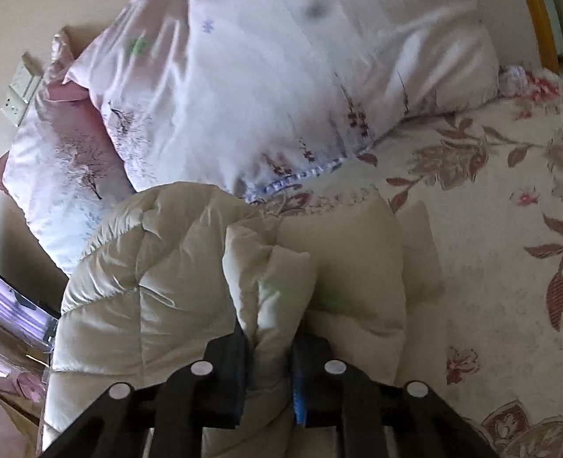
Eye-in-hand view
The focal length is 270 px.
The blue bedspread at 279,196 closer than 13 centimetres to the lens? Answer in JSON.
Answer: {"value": null}
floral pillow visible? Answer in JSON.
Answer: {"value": true}
